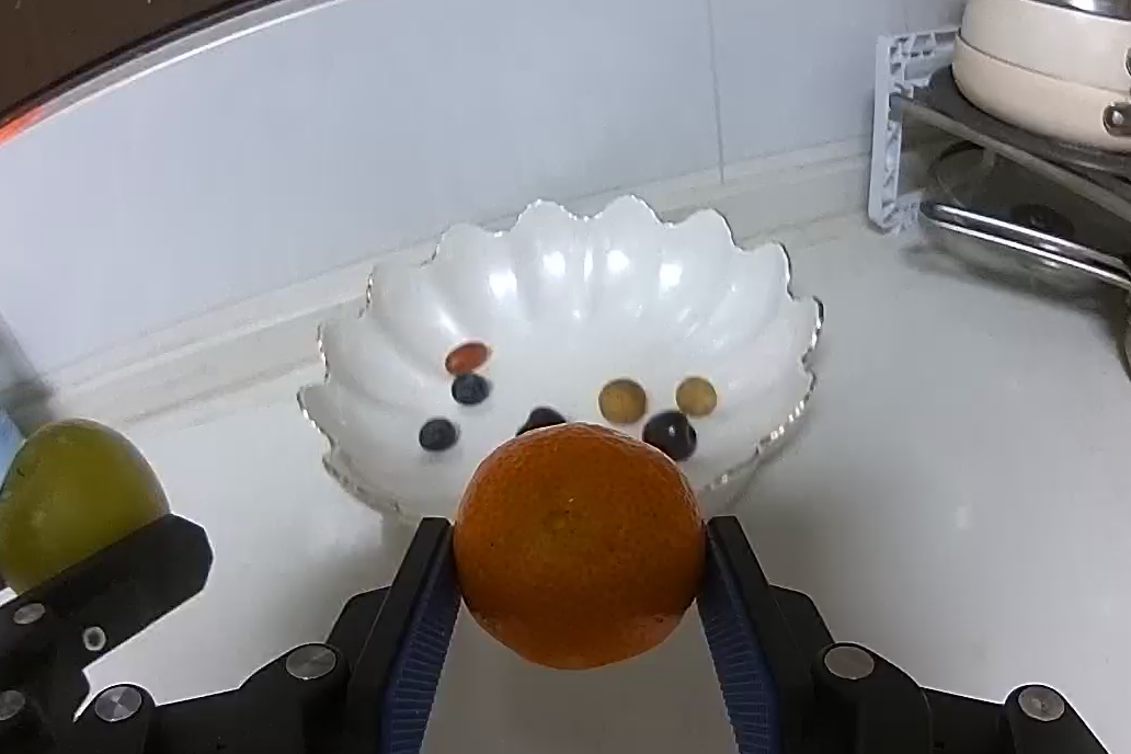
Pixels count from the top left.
Judging from the image, how far is the apple at x=76, y=514 from the white scalloped bowl at x=591, y=284 in centimetres? 38.5 centimetres
Is the orange at x=580, y=547 or is the white scalloped bowl at x=591, y=284 the farther one from the camera? The white scalloped bowl
the depth at the metal rack at x=1117, y=169 in centimetres? 29.7 centimetres
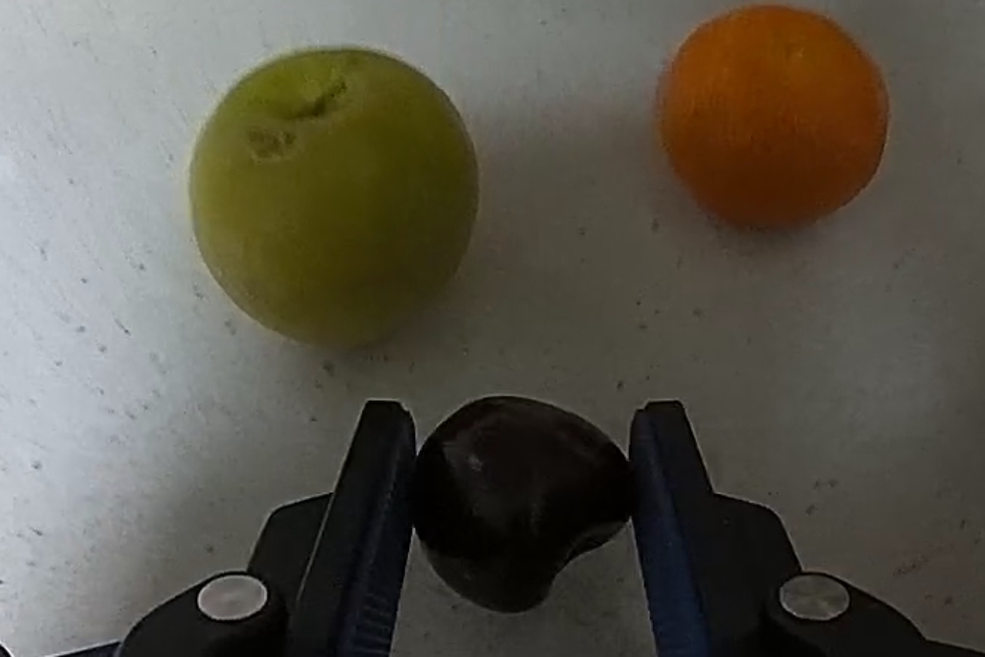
Judging from the image, how far is the orange at x=773, y=116 from the green fruit at x=333, y=197 in centimetres? 7.9 centimetres
Is the green fruit at x=333, y=197 or is the orange at x=773, y=116 the farther one from the camera? The orange
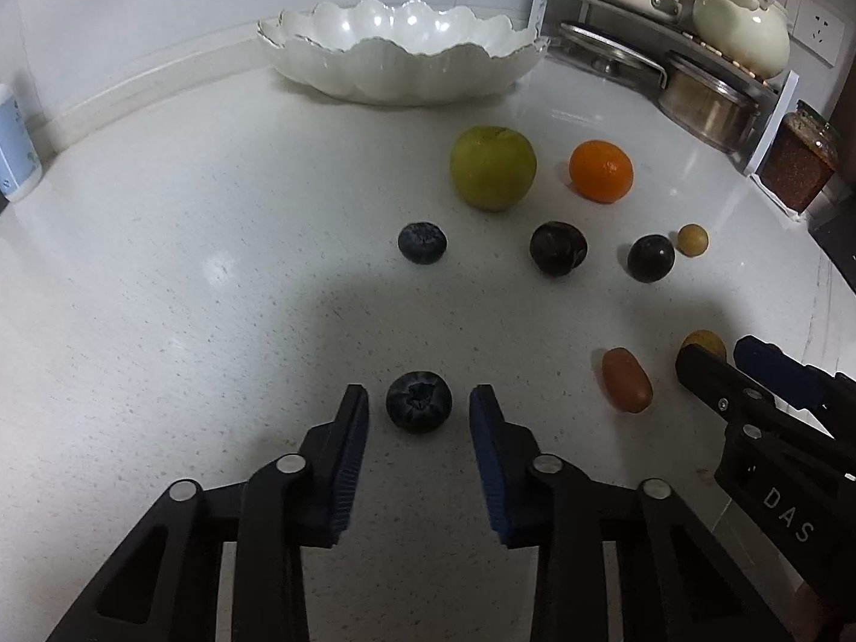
Judging from the image, how far is the orange at x=600, y=171 from the yellow-brown round fruit at x=703, y=342 in centimetres? 12.3 centimetres
Is the orange at x=600, y=171 or is the reddish oval fruit at x=627, y=379 the farther one from the camera? The orange
